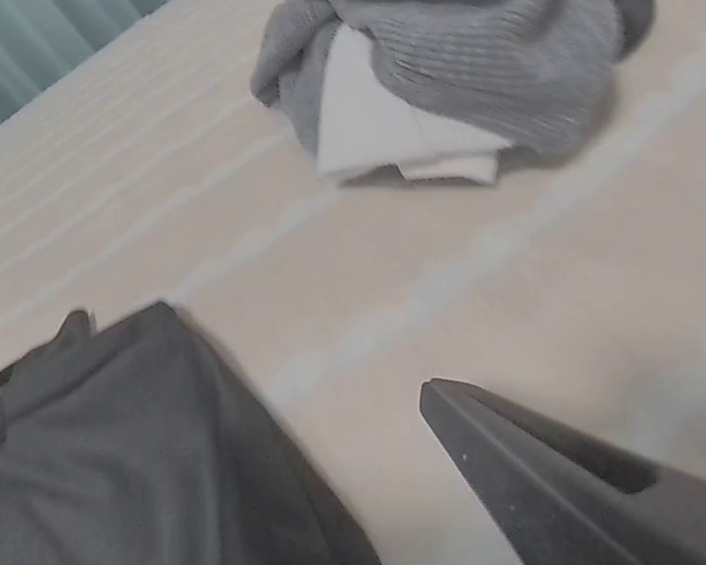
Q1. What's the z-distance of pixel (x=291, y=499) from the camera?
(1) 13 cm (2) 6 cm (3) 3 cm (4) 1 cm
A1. (1) 13 cm

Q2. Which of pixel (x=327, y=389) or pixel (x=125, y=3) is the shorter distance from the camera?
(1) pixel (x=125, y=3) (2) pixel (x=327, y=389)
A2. (2) pixel (x=327, y=389)

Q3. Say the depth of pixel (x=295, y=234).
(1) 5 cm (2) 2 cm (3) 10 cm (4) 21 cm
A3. (4) 21 cm

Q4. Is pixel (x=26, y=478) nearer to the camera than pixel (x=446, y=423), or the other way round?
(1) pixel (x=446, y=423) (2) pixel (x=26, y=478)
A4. (1) pixel (x=446, y=423)

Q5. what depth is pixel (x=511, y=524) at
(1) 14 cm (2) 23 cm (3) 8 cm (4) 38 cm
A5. (3) 8 cm

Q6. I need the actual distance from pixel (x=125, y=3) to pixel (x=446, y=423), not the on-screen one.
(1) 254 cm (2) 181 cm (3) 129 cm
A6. (3) 129 cm

